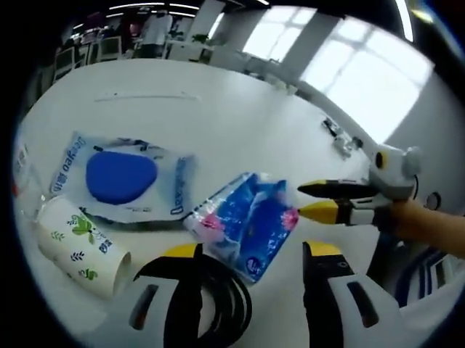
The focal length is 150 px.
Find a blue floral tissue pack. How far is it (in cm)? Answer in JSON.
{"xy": [248, 221], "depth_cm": 16.2}
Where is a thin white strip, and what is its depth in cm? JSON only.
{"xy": [146, 96], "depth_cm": 27.9}
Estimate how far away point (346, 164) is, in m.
0.57
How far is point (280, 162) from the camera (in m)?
0.33
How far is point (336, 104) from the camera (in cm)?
185.7
